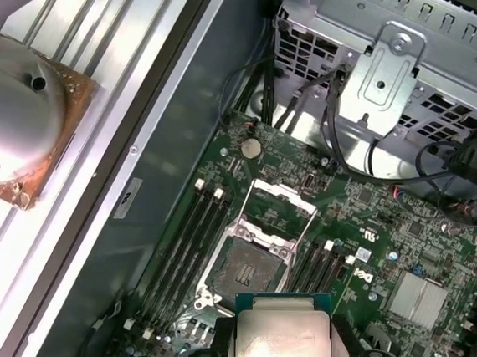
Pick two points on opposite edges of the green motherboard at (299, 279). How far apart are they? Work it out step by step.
Physical span ≈ 29.9 cm
Edge pixels: (173, 216), (449, 354)
Span in pixels = √((449 - 173)² + (354 - 216)²) = 309 px
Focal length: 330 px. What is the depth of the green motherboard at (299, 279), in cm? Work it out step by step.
Distance from the camera = focal length × physical span / span in pixels = 330 × 29.9 / 309 = 31.9 cm
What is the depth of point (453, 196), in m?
0.330
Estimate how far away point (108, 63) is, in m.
0.359
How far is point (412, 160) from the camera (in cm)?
34.5
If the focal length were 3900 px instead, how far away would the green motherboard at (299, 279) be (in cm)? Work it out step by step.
Distance from the camera = focal length × physical span / span in pixels = 3900 × 29.9 / 309 = 377.4 cm
